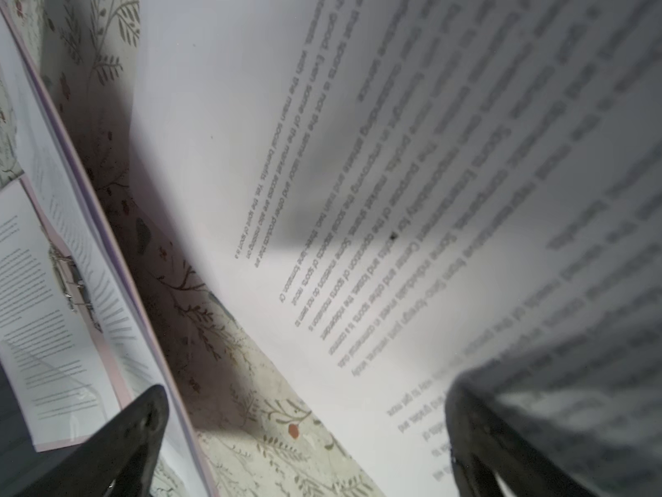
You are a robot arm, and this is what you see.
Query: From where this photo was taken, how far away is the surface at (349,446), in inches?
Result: 5.3 inches
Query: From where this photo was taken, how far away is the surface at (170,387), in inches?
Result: 5.1 inches
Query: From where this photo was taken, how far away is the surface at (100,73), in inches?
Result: 6.3 inches
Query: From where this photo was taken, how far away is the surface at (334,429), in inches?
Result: 5.4 inches
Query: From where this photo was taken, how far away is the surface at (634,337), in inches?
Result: 2.8 inches
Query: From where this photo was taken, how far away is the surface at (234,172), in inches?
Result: 4.9 inches
